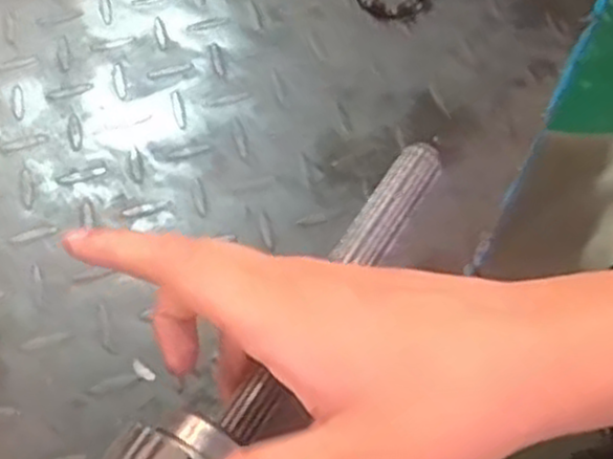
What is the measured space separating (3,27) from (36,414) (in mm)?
230

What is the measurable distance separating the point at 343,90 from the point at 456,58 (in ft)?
0.227

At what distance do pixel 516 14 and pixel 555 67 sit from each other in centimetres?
4.3

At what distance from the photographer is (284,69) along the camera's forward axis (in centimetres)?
45.4

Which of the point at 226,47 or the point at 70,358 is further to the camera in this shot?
the point at 226,47

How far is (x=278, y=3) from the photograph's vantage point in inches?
18.79

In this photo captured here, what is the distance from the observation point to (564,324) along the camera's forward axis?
267 mm

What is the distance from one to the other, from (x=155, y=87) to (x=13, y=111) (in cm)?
7.7

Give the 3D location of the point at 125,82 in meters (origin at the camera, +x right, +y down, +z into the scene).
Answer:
(-0.100, -0.081, 0.446)

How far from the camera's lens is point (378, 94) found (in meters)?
0.450

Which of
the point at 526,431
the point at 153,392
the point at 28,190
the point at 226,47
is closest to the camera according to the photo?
the point at 526,431

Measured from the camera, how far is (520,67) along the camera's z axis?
465mm

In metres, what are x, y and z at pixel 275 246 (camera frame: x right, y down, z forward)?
(-0.015, 0.008, 0.403)

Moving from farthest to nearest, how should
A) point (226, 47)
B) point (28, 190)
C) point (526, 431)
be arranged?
point (226, 47)
point (28, 190)
point (526, 431)

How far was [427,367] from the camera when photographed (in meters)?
0.252

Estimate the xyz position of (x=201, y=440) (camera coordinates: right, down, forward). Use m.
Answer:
(-0.036, 0.072, 0.289)

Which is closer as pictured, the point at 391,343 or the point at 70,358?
the point at 391,343

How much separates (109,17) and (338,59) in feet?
0.446

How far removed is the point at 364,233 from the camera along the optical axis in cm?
34.6

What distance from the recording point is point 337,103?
0.446m

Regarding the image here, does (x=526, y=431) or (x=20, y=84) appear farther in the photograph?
(x=20, y=84)

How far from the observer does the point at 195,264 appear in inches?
10.53
